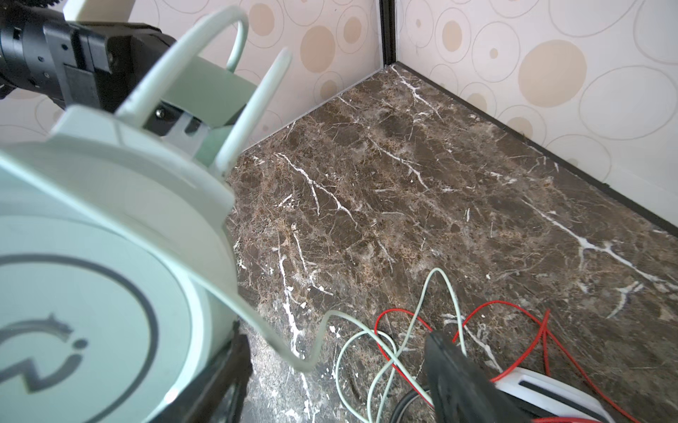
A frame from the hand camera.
Prompt: Rebuilding this photo as paper cutout layers, should the white-and-black headphones @ (543, 396) be placed in front of the upright earcup @ (92, 274)?
Response: No.

Prompt: Relative to the gripper in the camera image, which side does the upright earcup @ (92, 274) occupy, left or right?
Response: Left.

Prompt: From the camera's viewpoint, on which side of the white-and-black headphones @ (543, 396) is the upright earcup @ (92, 274) not located: right or left?
Response: Right.

Prompt: If the two objects were actually the same size, which would look smaller in the image, the white-and-black headphones @ (543, 396) or the upright earcup @ (92, 274)?
Response: The white-and-black headphones.

Prompt: To place a caption next to the white-and-black headphones @ (543, 396) inside the gap between the white-and-black headphones @ (543, 396) and the gripper, should it sit to the right or left of the white-and-black headphones @ (543, 396)?
Response: Left.

